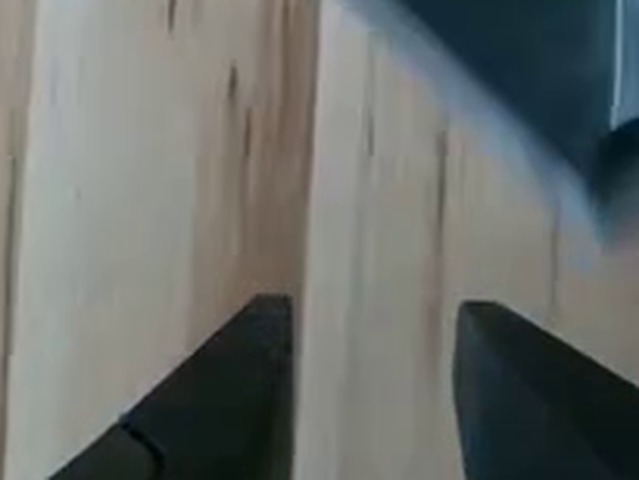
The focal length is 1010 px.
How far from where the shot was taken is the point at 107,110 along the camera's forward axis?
14.2cm

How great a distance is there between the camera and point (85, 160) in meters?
0.143

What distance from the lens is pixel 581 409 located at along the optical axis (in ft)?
0.259

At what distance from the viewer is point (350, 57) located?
0.420ft

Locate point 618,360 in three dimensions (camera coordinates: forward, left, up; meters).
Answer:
(0.117, -0.034, -0.014)

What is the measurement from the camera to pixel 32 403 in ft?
0.478

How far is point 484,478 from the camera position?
94mm

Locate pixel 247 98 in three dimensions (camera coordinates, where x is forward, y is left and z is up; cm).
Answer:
(13.4, 1.0, 1.9)

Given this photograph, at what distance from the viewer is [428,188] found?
4.91 inches

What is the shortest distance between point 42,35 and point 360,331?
0.210 ft

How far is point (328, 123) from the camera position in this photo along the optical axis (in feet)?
0.425

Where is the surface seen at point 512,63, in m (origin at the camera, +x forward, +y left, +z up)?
(0.121, -0.023, 0.021)

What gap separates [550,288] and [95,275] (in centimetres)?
6.3

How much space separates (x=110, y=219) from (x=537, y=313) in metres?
0.060

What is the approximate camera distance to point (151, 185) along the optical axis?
140mm

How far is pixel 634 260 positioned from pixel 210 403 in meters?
0.058

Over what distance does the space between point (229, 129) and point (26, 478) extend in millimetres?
58

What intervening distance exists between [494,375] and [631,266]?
35mm
